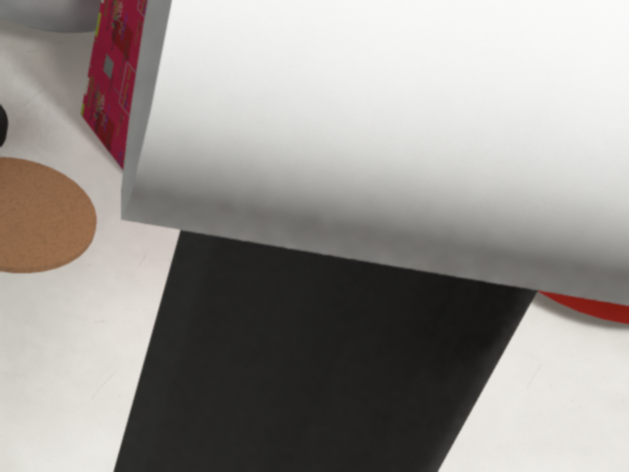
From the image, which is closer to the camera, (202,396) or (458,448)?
(202,396)

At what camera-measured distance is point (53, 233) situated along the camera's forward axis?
110.0 cm

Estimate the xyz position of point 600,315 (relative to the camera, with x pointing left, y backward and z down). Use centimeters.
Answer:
(-16.1, -113.4, 4.4)

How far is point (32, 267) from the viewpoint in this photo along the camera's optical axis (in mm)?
1076

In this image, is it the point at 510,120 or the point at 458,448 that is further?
the point at 458,448

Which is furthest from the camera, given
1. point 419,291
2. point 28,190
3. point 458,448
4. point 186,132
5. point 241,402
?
point 28,190

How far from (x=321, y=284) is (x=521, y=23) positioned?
91 millimetres

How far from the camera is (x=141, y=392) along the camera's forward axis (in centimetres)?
52.1

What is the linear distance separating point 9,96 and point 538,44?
0.869 meters

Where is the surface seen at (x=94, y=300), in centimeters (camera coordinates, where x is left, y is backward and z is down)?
(11.7, -107.2, 3.4)

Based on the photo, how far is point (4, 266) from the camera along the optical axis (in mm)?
1071

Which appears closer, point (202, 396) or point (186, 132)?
point (186, 132)

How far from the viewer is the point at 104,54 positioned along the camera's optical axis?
1152 mm

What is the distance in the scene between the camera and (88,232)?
1.107 metres

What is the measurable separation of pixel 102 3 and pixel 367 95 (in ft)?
2.638

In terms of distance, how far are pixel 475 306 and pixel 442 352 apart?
0.058ft

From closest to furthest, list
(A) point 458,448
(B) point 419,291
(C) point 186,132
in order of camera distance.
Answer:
(C) point 186,132 < (B) point 419,291 < (A) point 458,448

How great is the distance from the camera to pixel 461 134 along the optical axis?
359 mm

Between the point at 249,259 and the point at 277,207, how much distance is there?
0.192ft

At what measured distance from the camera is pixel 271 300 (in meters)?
0.433

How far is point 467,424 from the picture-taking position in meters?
1.062

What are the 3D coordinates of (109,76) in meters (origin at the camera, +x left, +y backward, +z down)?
(0.117, -1.152, -0.091)

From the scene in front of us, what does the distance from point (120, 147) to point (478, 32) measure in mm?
819
